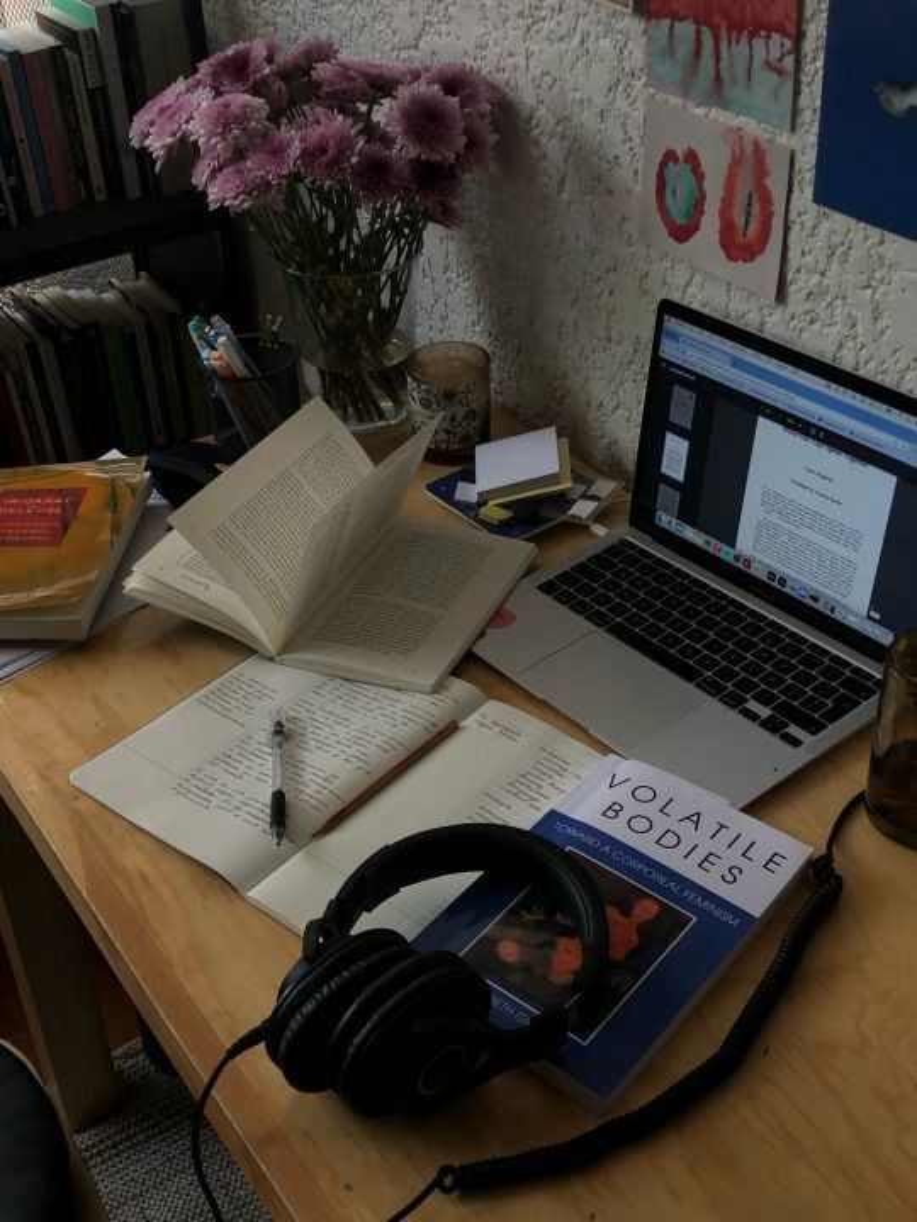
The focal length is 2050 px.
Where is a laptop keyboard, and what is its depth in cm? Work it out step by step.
Location: (712, 640)
Opposite edges: (566, 569), (848, 711)
Span in pixels = sqrt((848 - 566)^2 + (711 - 569)^2) = 316 px
Real span ≈ 21.2 cm
Depth = focal length * real span / span in pixels = 2050 * 21.2 / 316 = 137.5 cm
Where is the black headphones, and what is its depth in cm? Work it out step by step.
Location: (413, 993)
Opposite edges: (284, 1075), (583, 868)
Span in pixels = sqrt((583 - 284)^2 + (1075 - 868)^2) = 364 px
Real span ≈ 18.7 cm
Depth = focal length * real span / span in pixels = 2050 * 18.7 / 364 = 105.3 cm
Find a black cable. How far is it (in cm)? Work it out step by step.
Location: (678, 1088)
Opposite edges: (389, 1221), (861, 800)
Span in pixels = sqrt((861 - 389)^2 + (1221 - 800)^2) = 632 px
Real span ≈ 33.1 cm
Depth = focal length * real span / span in pixels = 2050 * 33.1 / 632 = 107.4 cm
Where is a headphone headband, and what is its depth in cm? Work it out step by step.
Location: (462, 861)
Opposite edges: (350, 878), (598, 891)
Span in pixels = sqrt((598 - 350)^2 + (891 - 878)^2) = 248 px
Real span ≈ 13.9 cm
Depth = focal length * real span / span in pixels = 2050 * 13.9 / 248 = 114.9 cm
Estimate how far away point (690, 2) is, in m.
1.339
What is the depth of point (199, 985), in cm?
116.0
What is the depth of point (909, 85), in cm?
121.3
